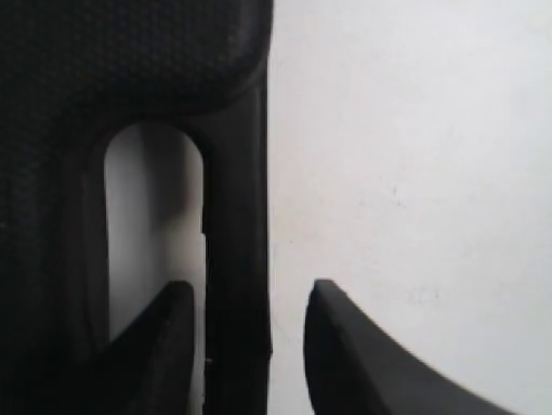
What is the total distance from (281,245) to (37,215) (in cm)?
8.2

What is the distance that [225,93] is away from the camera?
9.1 centimetres

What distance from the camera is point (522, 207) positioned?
17.0 centimetres

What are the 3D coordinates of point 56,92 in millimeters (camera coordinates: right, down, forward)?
(-35, -19, 85)

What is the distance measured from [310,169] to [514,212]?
6.6 cm

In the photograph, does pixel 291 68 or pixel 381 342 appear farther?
pixel 291 68

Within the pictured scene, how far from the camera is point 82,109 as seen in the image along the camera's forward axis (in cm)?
8.7

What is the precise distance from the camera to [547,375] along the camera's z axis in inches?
7.20

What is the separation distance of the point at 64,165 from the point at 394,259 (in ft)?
0.353

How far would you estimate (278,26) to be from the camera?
0.147 meters

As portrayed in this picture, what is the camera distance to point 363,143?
0.157m

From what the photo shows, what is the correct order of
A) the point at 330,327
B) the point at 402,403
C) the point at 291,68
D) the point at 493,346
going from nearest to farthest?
1. the point at 402,403
2. the point at 330,327
3. the point at 291,68
4. the point at 493,346

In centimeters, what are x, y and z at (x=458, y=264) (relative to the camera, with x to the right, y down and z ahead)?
(5.6, 1.8, 17.0)

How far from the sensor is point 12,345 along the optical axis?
92 mm

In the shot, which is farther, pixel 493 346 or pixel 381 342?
pixel 493 346

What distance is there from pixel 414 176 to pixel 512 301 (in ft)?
0.176

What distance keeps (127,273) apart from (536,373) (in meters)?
0.136

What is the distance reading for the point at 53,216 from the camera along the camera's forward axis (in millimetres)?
90

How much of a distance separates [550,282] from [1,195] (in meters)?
0.162

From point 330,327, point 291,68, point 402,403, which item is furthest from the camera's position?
point 291,68

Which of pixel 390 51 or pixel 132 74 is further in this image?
pixel 390 51

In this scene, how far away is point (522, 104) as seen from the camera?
0.537ft

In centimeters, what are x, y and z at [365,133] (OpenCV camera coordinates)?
(2.6, -2.2, 15.7)
